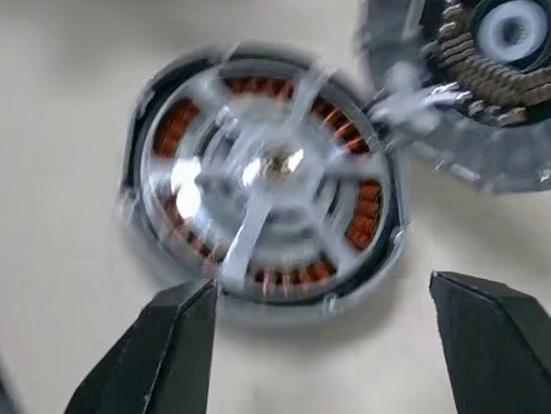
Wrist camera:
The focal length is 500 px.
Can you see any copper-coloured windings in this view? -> Yes, they're visible.
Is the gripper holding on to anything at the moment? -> No, it's holding nothing.
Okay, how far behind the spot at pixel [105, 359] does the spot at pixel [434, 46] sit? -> 86 mm
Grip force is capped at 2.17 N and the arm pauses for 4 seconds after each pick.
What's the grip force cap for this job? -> 2.17 N
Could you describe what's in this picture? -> A slightly blurry view shows two round motor-like parts with coils on a pale surface, with two dark gripper fingers open at the bottom.
